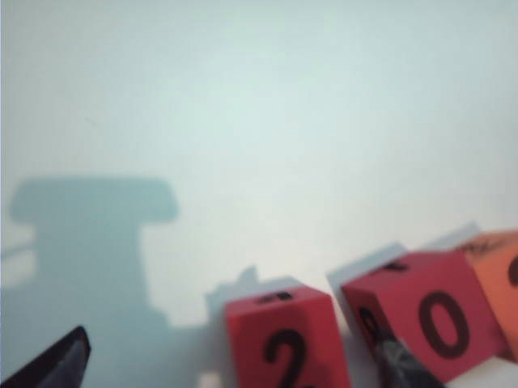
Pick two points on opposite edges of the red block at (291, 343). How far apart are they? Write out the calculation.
Physical size ≈ 4.8 cm
Endpoints: (233, 355), (338, 334)
Size in the image = sqrt((338 - 233)^2 + (355 - 334)^2) = 107 px
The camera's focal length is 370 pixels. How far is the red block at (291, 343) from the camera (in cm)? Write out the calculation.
Distance = focal length * physical size / size in the image = 370 * 4.8 / 107 = 16.6 cm
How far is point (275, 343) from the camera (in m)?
0.16
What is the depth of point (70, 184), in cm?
20.5
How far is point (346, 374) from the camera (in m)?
0.17
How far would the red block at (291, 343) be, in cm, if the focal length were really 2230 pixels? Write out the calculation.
Distance = focal length * physical size / size in the image = 2230 * 4.8 / 107 = 100.0 cm
